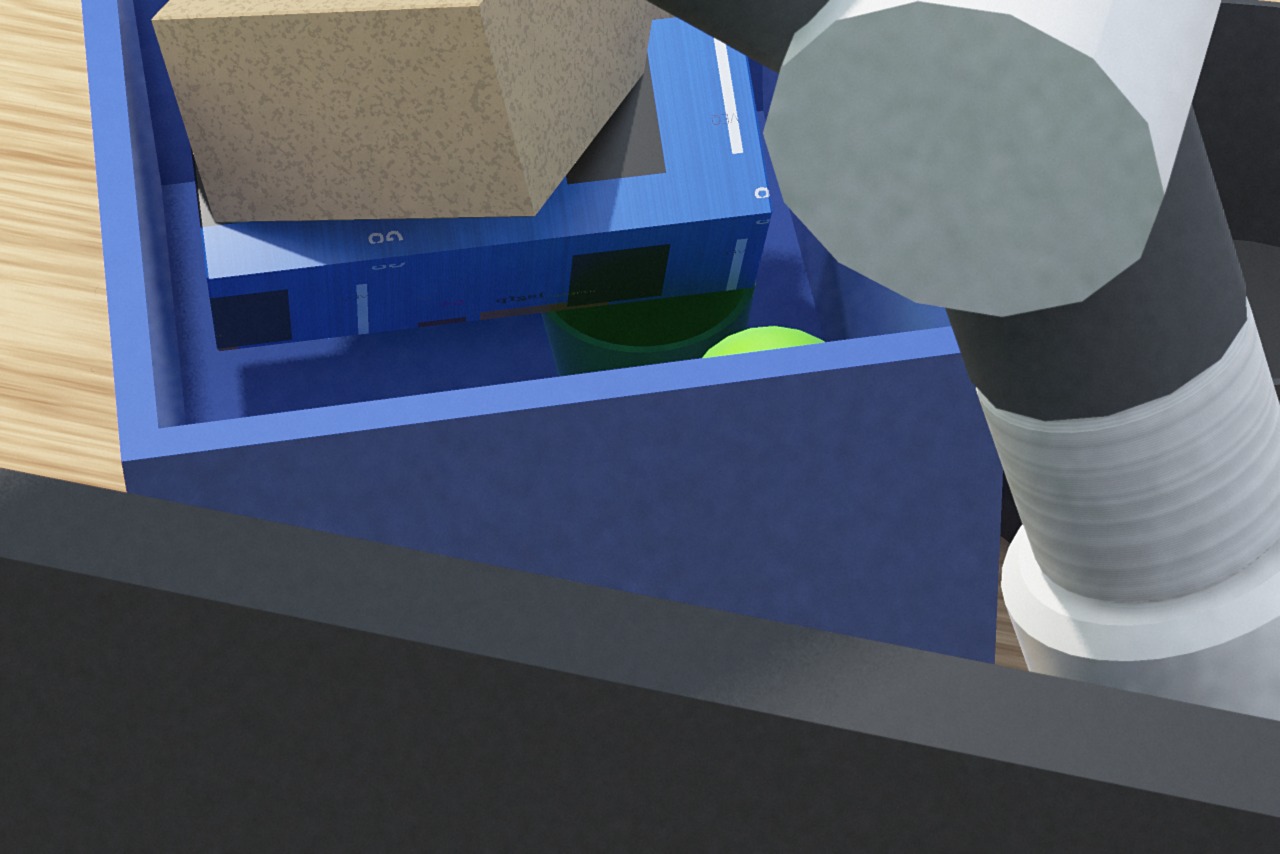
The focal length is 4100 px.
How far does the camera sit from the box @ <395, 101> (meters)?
about 1.29 m
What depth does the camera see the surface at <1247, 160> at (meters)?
about 1.52 m
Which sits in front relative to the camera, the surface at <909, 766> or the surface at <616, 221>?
the surface at <909, 766>
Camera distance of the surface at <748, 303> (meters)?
about 1.42 m
